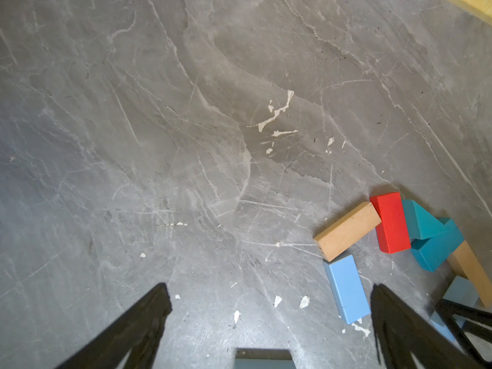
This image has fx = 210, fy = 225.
Does the tan block seen at 356,223 lie on the left-hand or right-hand side of the gripper? Answer: right
What's the straight-line gap from fingertip to the red block seen at 391,232, in centimetres? No need to be exact. Answer: 19
To center the light-blue block seen at 350,300 on the gripper's axis, what sideways and vertical motion is required, in centimetres? No need to be exact. Answer: right by 9, then down by 11
From the jaws, how far left or right is the teal triangle seen at 424,227, in centimetres? No need to be exact. Answer: right by 17
Looking down the gripper's axis, how far ahead of the tips is the light-blue block seen at 350,300, in centimetres? No need to be exact. Answer: 8
